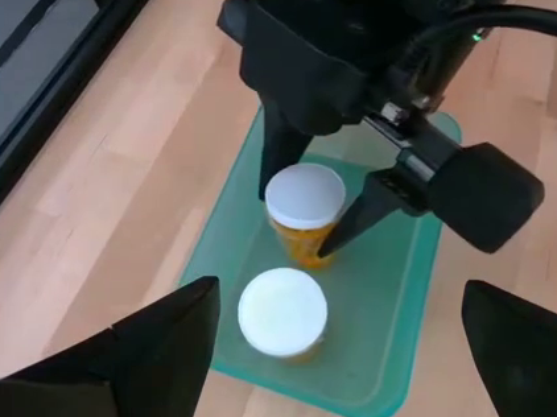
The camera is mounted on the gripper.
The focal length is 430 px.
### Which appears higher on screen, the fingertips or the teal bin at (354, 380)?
The fingertips.

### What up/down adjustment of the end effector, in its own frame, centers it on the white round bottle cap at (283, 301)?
Down 0.055 m.

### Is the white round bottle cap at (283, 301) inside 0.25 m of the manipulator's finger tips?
Yes.

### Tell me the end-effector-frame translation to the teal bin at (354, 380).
Right 0.021 m, then down 0.124 m, then forward 0.120 m.

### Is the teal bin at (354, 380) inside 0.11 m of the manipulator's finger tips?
No.

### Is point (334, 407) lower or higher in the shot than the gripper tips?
Lower.

